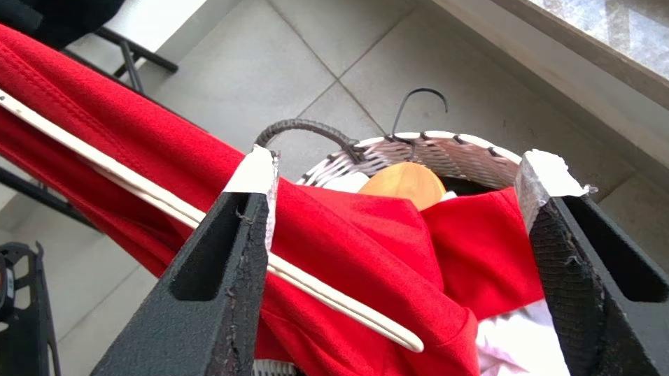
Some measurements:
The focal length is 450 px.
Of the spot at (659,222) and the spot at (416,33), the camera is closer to the spot at (659,222).
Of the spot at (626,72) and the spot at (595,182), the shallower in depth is the spot at (626,72).
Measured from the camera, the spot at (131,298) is 117 cm away.
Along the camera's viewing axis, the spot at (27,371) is 51 cm out.
